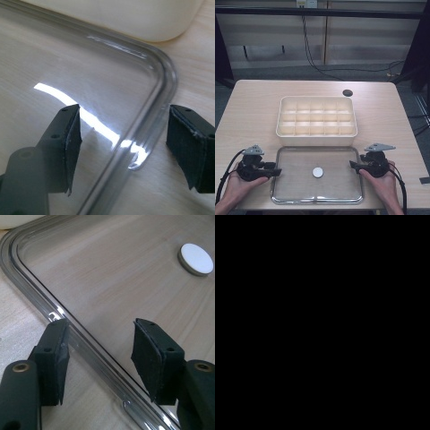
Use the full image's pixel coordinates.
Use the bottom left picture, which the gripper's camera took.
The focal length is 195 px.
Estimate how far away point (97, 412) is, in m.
0.102
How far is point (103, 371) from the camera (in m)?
0.113
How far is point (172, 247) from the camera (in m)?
0.185
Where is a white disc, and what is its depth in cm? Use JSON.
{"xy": [197, 258], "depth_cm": 17.9}
